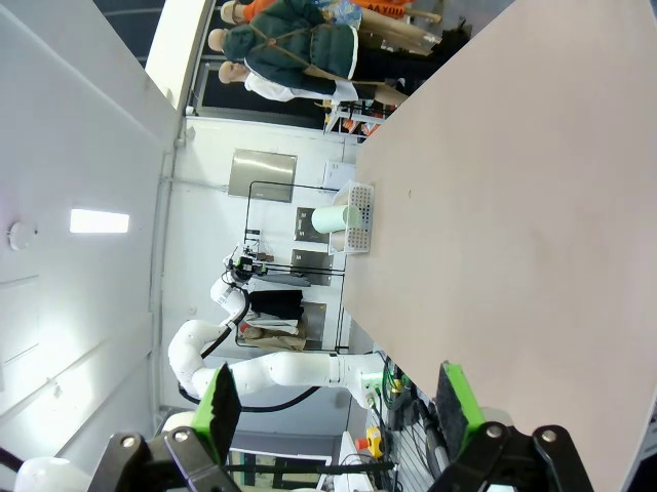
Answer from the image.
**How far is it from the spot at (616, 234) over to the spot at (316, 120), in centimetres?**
About 450.5 centimetres

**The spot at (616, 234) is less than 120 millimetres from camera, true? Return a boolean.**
False

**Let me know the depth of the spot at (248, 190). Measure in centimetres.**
About 433.2 centimetres

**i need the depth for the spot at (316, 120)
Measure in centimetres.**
About 438.6 centimetres

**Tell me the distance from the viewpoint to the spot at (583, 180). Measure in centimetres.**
About 29.2 centimetres

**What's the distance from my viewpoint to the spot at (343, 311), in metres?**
About 4.635 metres

